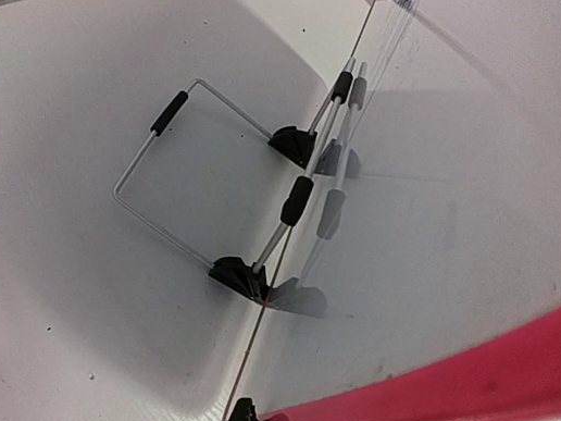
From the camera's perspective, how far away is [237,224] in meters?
0.317

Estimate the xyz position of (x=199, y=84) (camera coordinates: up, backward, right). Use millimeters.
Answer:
(131, -364, -83)

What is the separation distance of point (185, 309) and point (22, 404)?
139mm

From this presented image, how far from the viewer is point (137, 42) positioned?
13.61 inches

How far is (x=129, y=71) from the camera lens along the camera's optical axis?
1.072 ft

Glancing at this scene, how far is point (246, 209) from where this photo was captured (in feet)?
1.080

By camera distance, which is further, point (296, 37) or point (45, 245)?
point (296, 37)

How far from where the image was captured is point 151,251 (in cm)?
26.9

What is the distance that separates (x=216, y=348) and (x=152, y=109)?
8.61 inches

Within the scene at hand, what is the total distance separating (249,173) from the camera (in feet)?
1.139

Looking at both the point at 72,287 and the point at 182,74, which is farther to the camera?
the point at 182,74

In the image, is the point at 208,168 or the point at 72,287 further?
the point at 208,168

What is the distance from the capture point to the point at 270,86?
16.38 inches

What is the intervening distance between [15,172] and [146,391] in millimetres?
190

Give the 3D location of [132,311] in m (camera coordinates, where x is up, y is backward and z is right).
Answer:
(-0.072, -0.243, -0.105)

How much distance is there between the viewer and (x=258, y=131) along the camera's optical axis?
376 millimetres

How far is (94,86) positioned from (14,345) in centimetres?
23.1

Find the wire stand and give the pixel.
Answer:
(297, 199)
